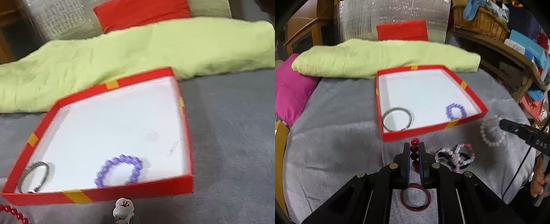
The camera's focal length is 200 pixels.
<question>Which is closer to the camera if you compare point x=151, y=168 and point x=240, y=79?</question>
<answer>point x=151, y=168</answer>
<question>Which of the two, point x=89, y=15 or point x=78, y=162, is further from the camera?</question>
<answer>point x=89, y=15</answer>
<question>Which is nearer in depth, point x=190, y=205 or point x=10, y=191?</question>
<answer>point x=190, y=205</answer>
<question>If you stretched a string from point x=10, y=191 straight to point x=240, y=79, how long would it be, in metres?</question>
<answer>around 0.454 metres</answer>
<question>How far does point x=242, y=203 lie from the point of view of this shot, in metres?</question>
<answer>around 0.160 metres</answer>
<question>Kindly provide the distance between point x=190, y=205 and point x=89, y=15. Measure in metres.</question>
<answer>around 1.006 metres</answer>
